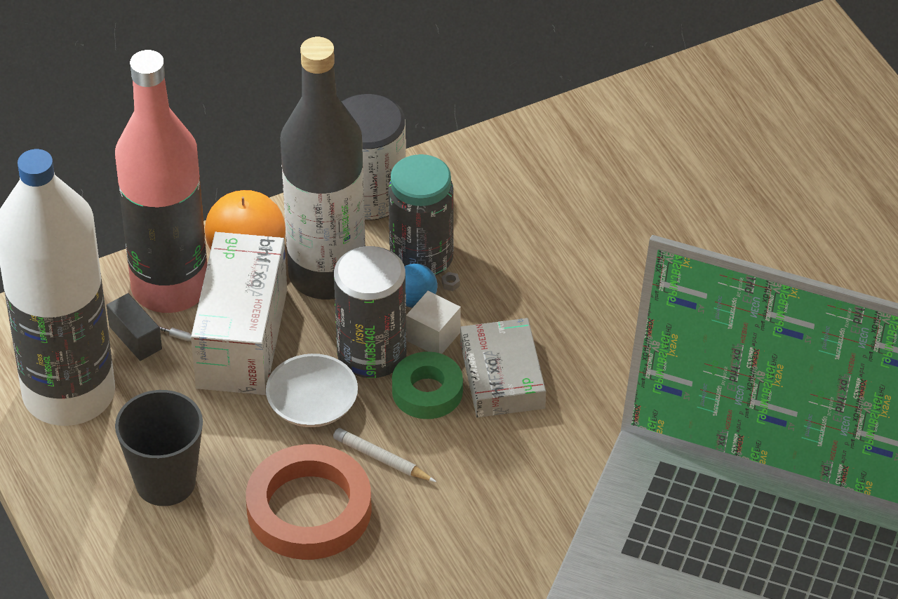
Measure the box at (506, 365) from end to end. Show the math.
True size ≈ 6.8 cm
Edges: (467, 375), (537, 359)
Apparent size = √((537 − 467)² + (375 − 359)²) = 72 px
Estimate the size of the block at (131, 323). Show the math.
True size ≈ 6.4 cm
Edges: (111, 301), (156, 351)
Apparent size = √((156 − 111)² + (351 − 301)²) = 67 px
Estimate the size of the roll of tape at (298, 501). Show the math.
True size ≈ 11.2 cm
Edges: (246, 501), (370, 501)
Apparent size = 370 − 246 = 124 px
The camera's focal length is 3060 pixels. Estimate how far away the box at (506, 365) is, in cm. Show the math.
Distance = focal length × true size / apparent size = 3060 × 6.8 / 72 = 289.0 cm
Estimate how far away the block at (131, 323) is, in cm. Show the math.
Distance = focal length × true size / apparent size = 3060 × 6.4 / 67 = 292.3 cm
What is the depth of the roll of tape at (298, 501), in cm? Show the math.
Distance = focal length × true size / apparent size = 3060 × 11.2 / 124 = 276.4 cm
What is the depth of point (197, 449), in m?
2.75
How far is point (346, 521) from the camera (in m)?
2.75
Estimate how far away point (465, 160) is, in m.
3.08
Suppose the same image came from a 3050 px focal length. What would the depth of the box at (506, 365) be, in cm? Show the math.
Distance = focal length × true size / apparent size = 3050 × 6.8 / 72 = 288.1 cm
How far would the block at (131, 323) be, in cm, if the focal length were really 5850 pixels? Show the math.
Distance = focal length × true size / apparent size = 5850 × 6.4 / 67 = 558.8 cm
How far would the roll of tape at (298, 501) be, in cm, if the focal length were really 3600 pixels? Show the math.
Distance = focal length × true size / apparent size = 3600 × 11.2 / 124 = 325.2 cm
